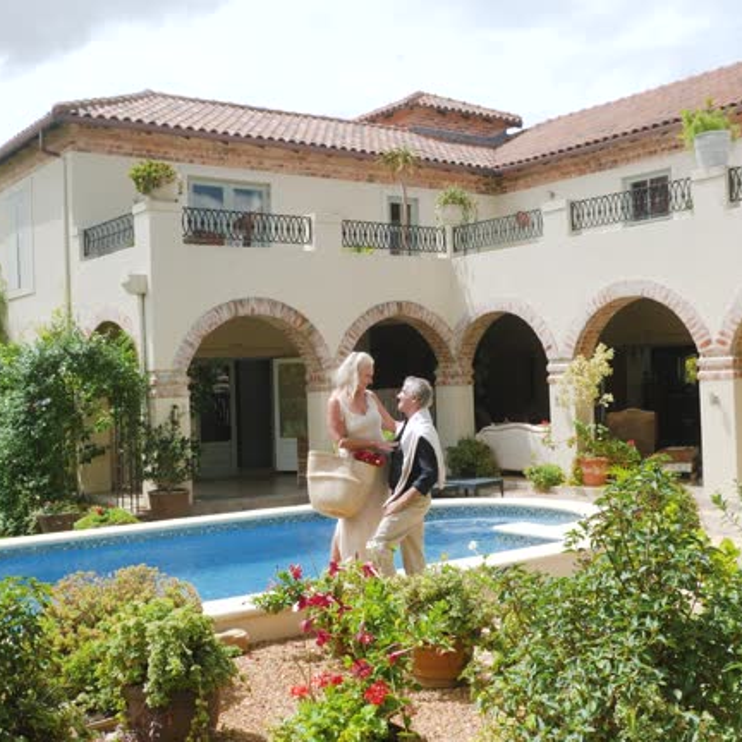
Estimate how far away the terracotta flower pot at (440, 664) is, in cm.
574.2
